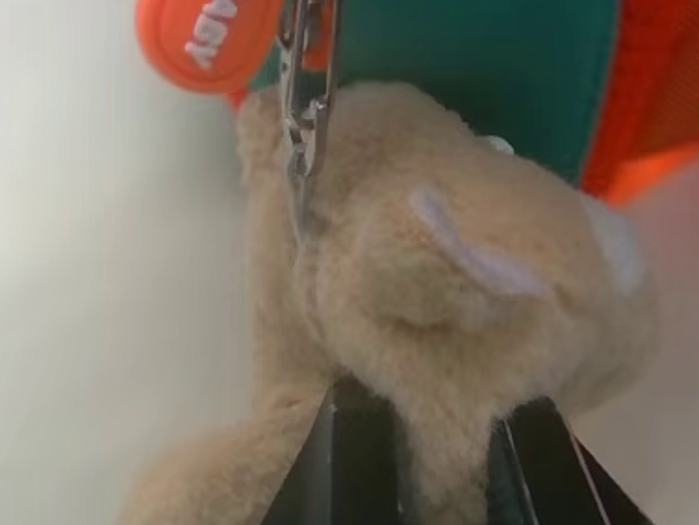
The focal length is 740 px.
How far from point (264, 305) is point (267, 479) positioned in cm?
2.2

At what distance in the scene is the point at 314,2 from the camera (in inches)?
3.47

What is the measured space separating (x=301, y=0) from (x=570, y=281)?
4.5 cm

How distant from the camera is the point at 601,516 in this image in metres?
0.065

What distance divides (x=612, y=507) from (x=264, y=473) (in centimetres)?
4.3

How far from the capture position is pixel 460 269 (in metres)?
0.078

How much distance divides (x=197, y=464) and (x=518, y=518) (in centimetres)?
4.8

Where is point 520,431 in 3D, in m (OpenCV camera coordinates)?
(0.017, 0.017, 0.071)

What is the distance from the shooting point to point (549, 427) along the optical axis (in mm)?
72

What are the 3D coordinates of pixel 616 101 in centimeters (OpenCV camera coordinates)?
(4.2, -2.5, 11.8)

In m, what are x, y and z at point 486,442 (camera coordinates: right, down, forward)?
(0.014, 0.018, 0.073)

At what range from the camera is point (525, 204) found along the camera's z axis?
0.288 feet

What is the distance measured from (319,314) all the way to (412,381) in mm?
15

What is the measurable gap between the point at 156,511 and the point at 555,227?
2.48 inches

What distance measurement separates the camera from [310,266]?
8.8 centimetres

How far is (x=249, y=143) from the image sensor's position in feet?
0.344

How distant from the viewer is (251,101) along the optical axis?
4.20 inches

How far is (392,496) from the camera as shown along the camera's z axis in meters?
0.065
